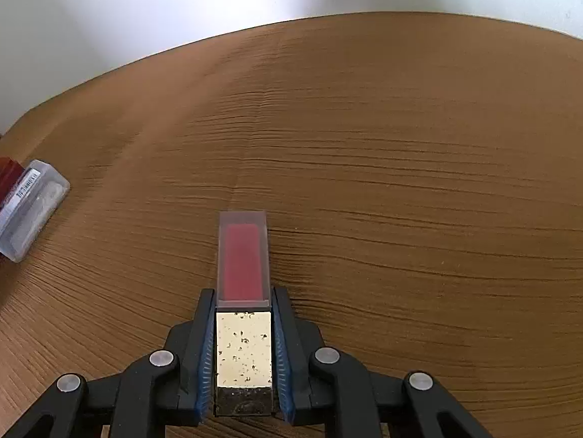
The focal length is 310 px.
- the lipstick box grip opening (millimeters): 19
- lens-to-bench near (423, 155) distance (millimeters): 155
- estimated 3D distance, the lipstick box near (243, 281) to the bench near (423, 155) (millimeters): 128
